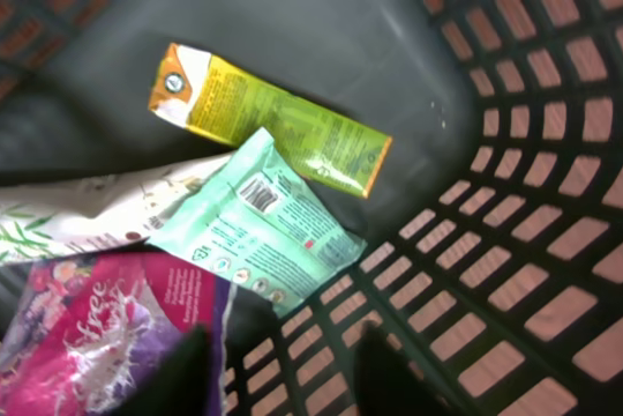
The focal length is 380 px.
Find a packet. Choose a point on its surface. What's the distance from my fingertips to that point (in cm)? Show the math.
Where the fingertips would meet: at (274, 342), depth: about 9.5 cm
Packet: at (218, 102), depth: about 23.0 cm
Forward = object depth - fingertip depth = 23.0 - 9.5 = 13.5 cm
Right of the fingertips: about -3.5 cm
Down from the fingertips: about -9.9 cm
Distance = sqrt(forward^2 + right^2 + down^2) = sqrt(13.5^2 + (-3.5)^2 + (-9.9)^2) = 17.1 cm
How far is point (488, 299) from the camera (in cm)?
18.3
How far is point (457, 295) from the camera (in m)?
0.198
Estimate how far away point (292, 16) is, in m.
0.245
